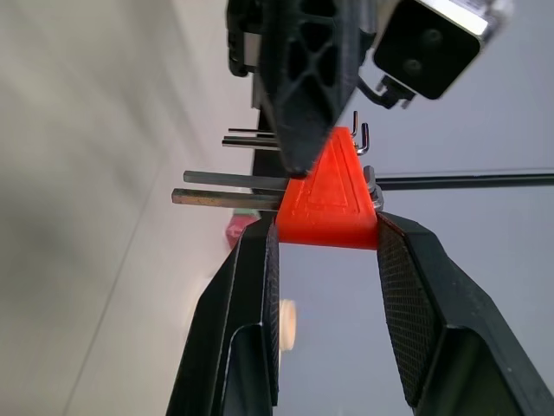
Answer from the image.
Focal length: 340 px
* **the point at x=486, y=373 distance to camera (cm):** 5.5
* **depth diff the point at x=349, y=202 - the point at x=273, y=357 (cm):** 3.5
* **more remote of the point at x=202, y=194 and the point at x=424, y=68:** point at x=424, y=68
